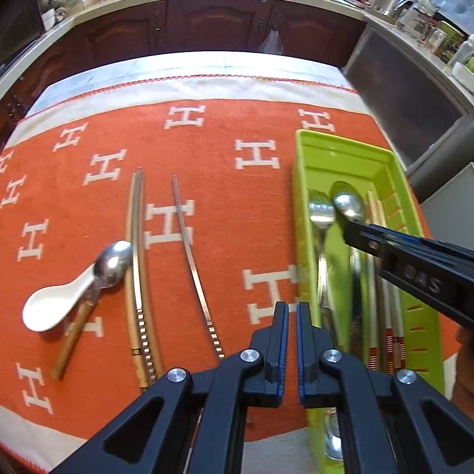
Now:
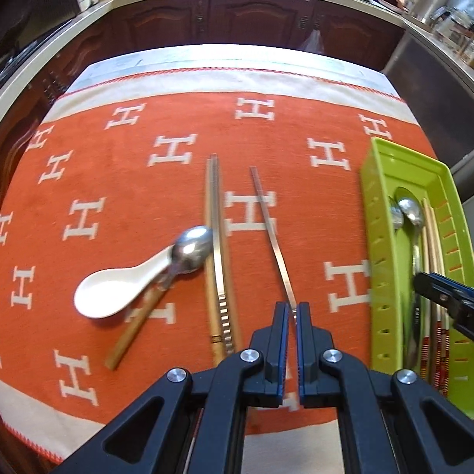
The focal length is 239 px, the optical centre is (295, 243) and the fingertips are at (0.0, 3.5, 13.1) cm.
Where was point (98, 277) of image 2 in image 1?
[42, 294]
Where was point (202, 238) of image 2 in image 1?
[123, 253]
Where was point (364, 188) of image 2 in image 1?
[293, 186]
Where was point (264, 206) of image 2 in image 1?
[181, 216]
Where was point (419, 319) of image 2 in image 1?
[360, 327]
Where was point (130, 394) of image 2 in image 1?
[75, 403]
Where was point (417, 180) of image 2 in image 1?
[362, 171]
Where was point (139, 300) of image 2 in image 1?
[74, 314]
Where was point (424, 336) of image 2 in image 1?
[369, 346]
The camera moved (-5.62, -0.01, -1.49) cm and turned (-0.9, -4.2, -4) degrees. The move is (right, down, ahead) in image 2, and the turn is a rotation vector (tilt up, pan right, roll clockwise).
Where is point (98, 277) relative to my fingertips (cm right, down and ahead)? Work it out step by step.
In image 1: (42, 294)
Lens distortion: too large to triangulate
Estimated depth ≈ 14.2 cm
Right of the camera ≈ -15.7 cm
Down from the camera ≈ 2.8 cm
From the fingertips = (right, down, depth) - fingertips = (-15.7, 2.8, 14.2) - (0.0, 3.5, 13.1) = (-15.7, -0.7, 1.1) cm
Between the fingers? no
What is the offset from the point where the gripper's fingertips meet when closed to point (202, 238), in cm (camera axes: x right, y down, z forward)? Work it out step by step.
In image 1: (123, 253)
Lens distortion: too large to triangulate
Estimated depth ≈ 18.3 cm
Right of the camera ≈ -7.5 cm
Down from the camera ≈ -0.4 cm
From the fingertips = (right, down, depth) - fingertips = (-7.5, -0.4, 18.3) - (0.0, 3.5, 13.1) = (-7.5, -3.9, 5.2) cm
Between the fingers? no
